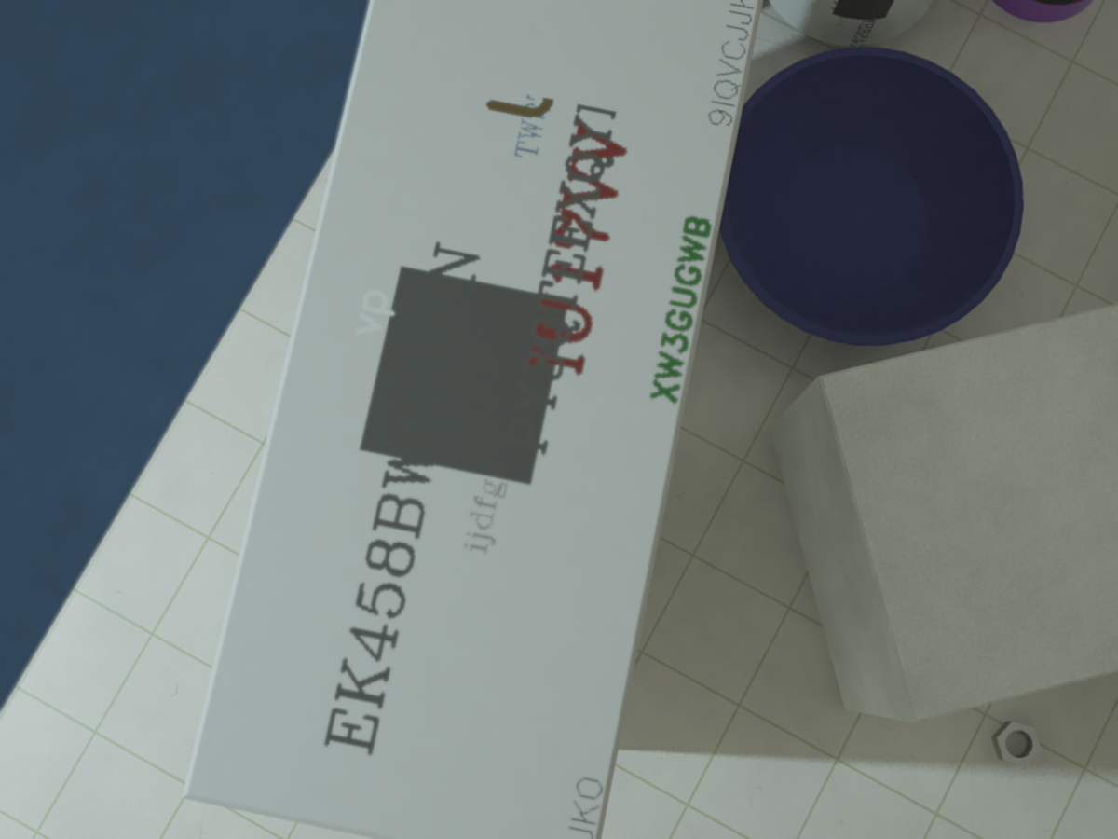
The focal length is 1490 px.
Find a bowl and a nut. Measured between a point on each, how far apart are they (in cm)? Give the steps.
Bowl: pixel (871, 197), depth: about 51.7 cm
Nut: pixel (1029, 743), depth: about 48.8 cm
Offset across the image: about 18.9 cm
Depth offset = 51.7 - 48.8 = 2.9 cm
Straight-line distance = sqrt(offset across the image^2 + depth offset^2) = sqrt(18.9^2 + 2.9^2) = 19.1 cm
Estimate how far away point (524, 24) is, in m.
0.22
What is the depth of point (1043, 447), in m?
0.41
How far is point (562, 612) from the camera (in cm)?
20.8
